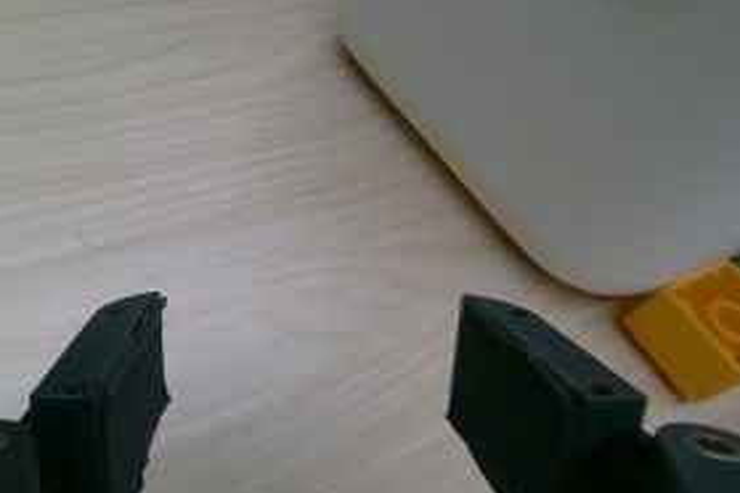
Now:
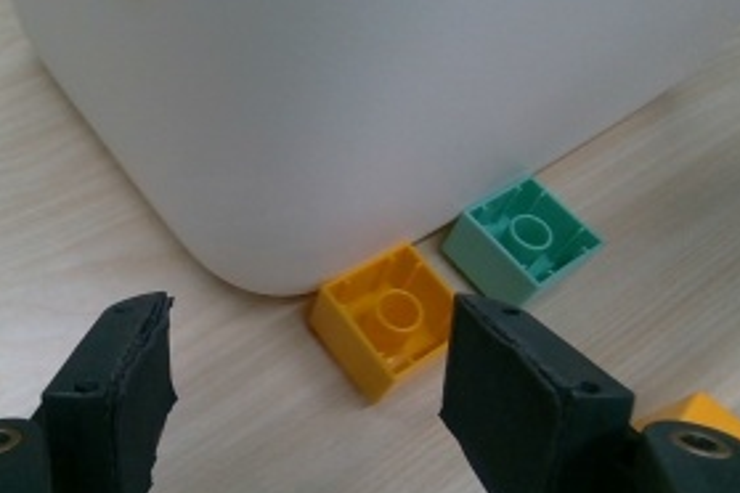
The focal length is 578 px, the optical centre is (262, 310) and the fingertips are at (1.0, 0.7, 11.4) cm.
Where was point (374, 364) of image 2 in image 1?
[719, 365]
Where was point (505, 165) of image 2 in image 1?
out of view
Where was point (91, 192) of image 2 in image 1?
[406, 178]
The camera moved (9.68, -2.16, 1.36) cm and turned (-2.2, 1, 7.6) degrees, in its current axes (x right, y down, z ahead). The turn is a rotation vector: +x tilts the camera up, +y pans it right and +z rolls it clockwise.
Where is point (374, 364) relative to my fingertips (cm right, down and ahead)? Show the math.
Match in image 1: (719, 365)
Lens distortion: small
With the camera's turn undone = (719, 365) rotated by (2.2, -1, -7.6) degrees = (704, 283)
Disparity in x = 704 - 374 = 330 px
Pixels from centre = 704 - 262 = 442 px
Depth = (focal length * move right - pixels from centre * move ahead) / disparity = (578 * 9.68 - 442 * 1.36) / 330 = (5595.04 - 601.12) / 330 = 4993.92 / 330 = 15.1 cm
Right of the camera = (x - centre x) * depth / focal length = (374 - 262) * 15.1 / 578 = 2.9 cm
Down from the camera = (y - centre y) * depth / focal length = (364 - 310) * 15.1 / 578 = 1.4 cm
Offset = (right, down, depth) - fingertips = (2.9, 1.4, 15.1) - (1.0, 0.7, 11.4) = (1.9, 0.7, 3.7) cm
Between the fingers? no
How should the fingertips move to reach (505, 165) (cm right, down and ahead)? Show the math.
Match in image 1: out of view, so can't triangulate
Depth by eye ≈ 16.8 cm
Right of the camera = (x - centre x) * depth / focal length = (505 - 262) * 16.8 / 578 = 7.1 cm
Down from the camera = (y - centre y) * depth / focal length = (165 - 310) * 16.8 / 578 = -4.2 cm
Offset = (right, down, depth) - fingertips = (7.1, -4.2, 16.8) - (1.0, 0.7, 11.4) = (6.1, -4.9, 5.4) cm
Between the fingers? no
